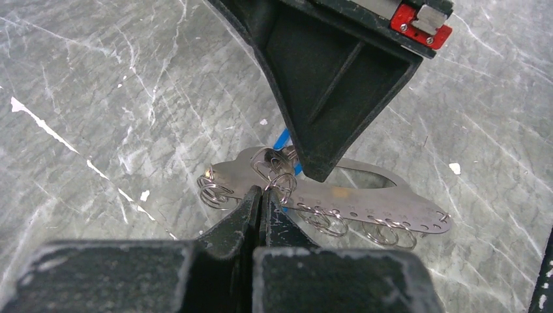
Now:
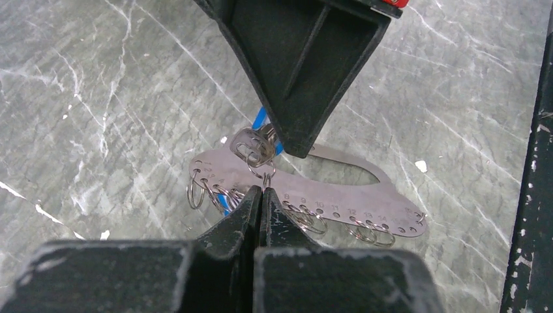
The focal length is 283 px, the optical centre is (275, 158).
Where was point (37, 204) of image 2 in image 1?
[88, 159]
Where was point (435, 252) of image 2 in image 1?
[462, 251]
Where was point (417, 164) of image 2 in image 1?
[451, 166]
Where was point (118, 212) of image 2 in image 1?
[159, 175]
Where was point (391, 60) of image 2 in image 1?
[433, 65]
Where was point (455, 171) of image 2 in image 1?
[490, 177]
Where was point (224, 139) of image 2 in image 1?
[263, 121]
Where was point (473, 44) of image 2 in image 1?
[520, 57]
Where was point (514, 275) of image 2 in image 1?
[545, 286]
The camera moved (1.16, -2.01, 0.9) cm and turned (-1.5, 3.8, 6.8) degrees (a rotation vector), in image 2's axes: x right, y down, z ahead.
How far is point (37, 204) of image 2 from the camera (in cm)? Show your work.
In image 1: (88, 159)
Lens distortion: small
Corrected for the turn = (88, 159) rotated by (1.5, -3.8, -6.8) degrees = (61, 176)
Disparity in y = 176 - 204 = -28 px
Pixels from centre = 176 - 158 = 18 px
Depth = (focal length × move down - pixels from centre × move ahead) / disparity = (283 × (-2.01) - 18 × 0.9) / (-28) = (-568.83 - 16.2) / (-28) = -585.03 / (-28) = 20.9 cm
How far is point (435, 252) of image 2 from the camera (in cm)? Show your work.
In image 1: (462, 251)
Lens distortion: small
Corrected for the turn = (462, 251) rotated by (1.5, -3.8, -6.8) degrees = (444, 219)
Disparity in y = 219 - 252 = -33 px
Pixels from centre = 219 - 158 = 61 px
Depth = (focal length × move down - pixels from centre × move ahead) / disparity = (283 × (-2.01) - 61 × 0.9) / (-33) = (-568.83 - 54.9) / (-33) = -623.73 / (-33) = 18.9 cm
